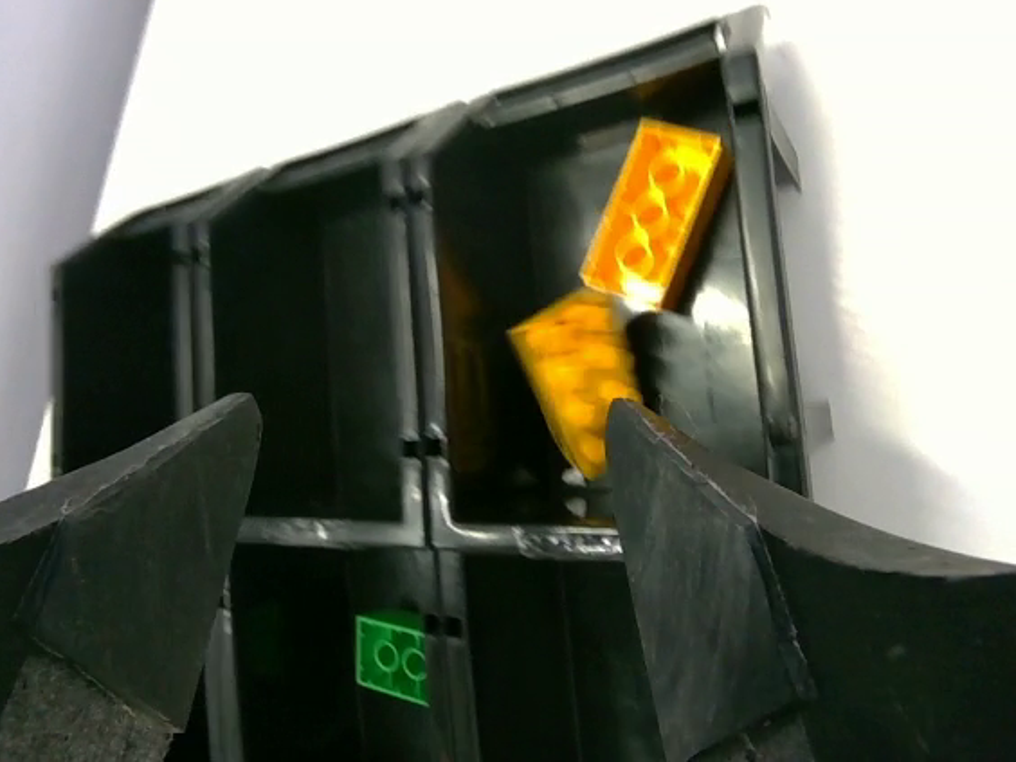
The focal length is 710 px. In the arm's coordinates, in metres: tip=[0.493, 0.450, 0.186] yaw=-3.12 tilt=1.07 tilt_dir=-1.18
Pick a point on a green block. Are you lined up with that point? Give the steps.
Green block: pixel (390, 636)
Going straight down, the gripper lands at: (661, 401)
Error right in the image ≈ -0.122 m
Error up in the image ≈ -0.109 m
Image right, in the arm's axes = (cos(yaw), sin(yaw)) = (cos(-3.12), sin(-3.12)) = (-1.000, -0.022)
Image up, in the arm's axes = (-sin(yaw), cos(yaw)) = (0.022, -1.000)
Move = error right · image right + error up · image up = -0.122 · (-1.000, -0.022) + (-0.109) · (0.022, -1.000) = (0.120, 0.112) m
New position = tip + move = (0.493, 0.450) + (0.120, 0.112) = (0.613, 0.562) m
Length of the move = √(0.120² + 0.112²) = 0.164 m
Lined up (within 0.02 m)? 0.164 ≥ 0.02, so no
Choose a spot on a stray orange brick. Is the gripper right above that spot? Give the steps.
Stray orange brick: pixel (665, 195)
Going straight down, the gripper lands at: (661, 401)
Error right in the image ≈ 0.013 m
Error up in the image ≈ 0.075 m
Image right, in the arm's axes = (cos(yaw), sin(yaw)) = (cos(-3.12), sin(-3.12)) = (-1.000, -0.022)
Image up, in the arm's axes = (-sin(yaw), cos(yaw)) = (0.022, -1.000)
Move = error right · image right + error up · image up = 0.013 · (-1.000, -0.022) + 0.075 · (0.022, -1.000) = (-0.011, -0.075) m
New position = tip + move = (0.493, 0.450) + (-0.011, -0.075) = (0.482, 0.375) m
Length of the move = √((-0.011)² + (-0.075)²) = 0.076 m
Lined up (within 0.02 m)? 0.076 ≥ 0.02, so no
